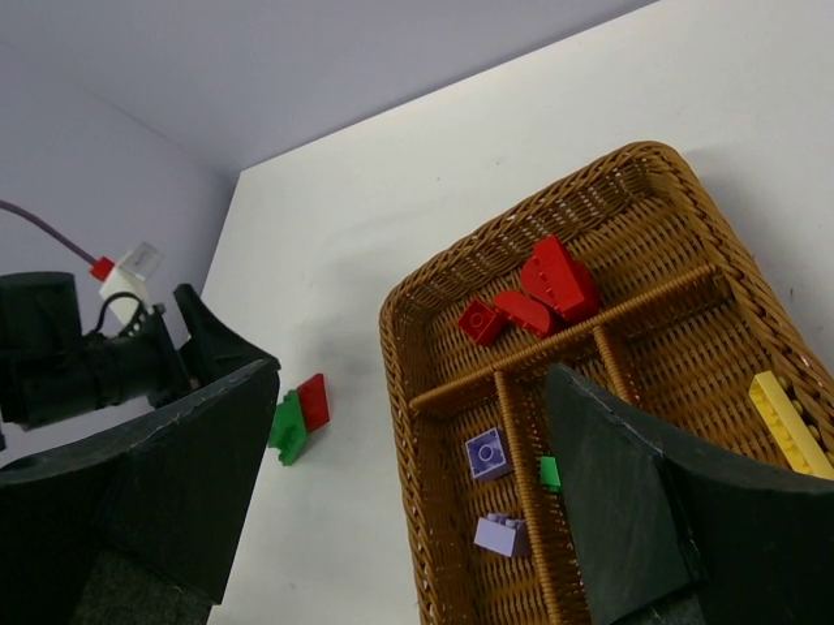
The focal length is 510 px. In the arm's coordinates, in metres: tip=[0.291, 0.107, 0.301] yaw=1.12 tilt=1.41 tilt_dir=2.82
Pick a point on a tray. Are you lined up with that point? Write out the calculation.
Tray: pixel (405, 431)
Where the gripper would land if it went straight down: (677, 493)
Gap right in the picture ≈ -0.187 m
Gap up in the picture ≈ 0.057 m
Picture right, in the arm's axes = (cos(yaw), sin(yaw)) = (cos(1.12), sin(1.12)) = (0.436, 0.900)
Picture up, in the arm's axes = (-sin(yaw), cos(yaw)) = (-0.900, 0.436)
Move = gap right · picture right + gap up · picture up = -0.187 · (0.436, 0.900) + 0.057 · (-0.900, 0.436) = (-0.133, -0.143) m
Target = tip + move = (0.291, 0.107) + (-0.133, -0.143) = (0.158, -0.036) m
Distance to move = √((-0.133)² + (-0.143)²) = 0.195 m
Lined up (within 0.02 m)? 0.195 ≥ 0.02, so no
